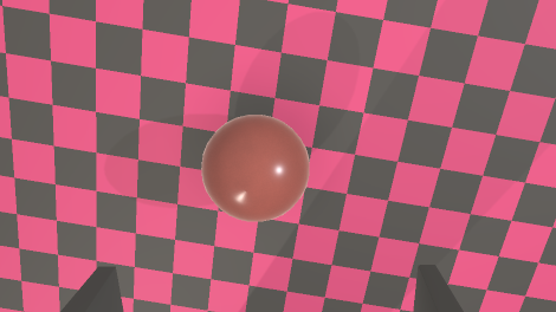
[request] The point at [359, 283] and the ball near [254, 168]: distance? Answer in a sentence.
[reply] The direct distance between the point at [359, 283] and the ball near [254, 168] works out to 15 centimetres.
[request] Answer this for the image: the point at [310, 92] closer to the camera than the ball near [254, 168]? Write 1 for yes and 0 for no.
[reply] 0
[request] Tell me if the point at [392, 220] is nearer to the camera than 80 centimetres. Write 1 for yes and 0 for no.
[reply] 1
[request] State how much farther from the camera the point at [388, 281] is than the point at [554, 60]. Answer in a sentence.
[reply] In this image, the point at [388, 281] is behind the point at [554, 60] by roughly 6 centimetres.
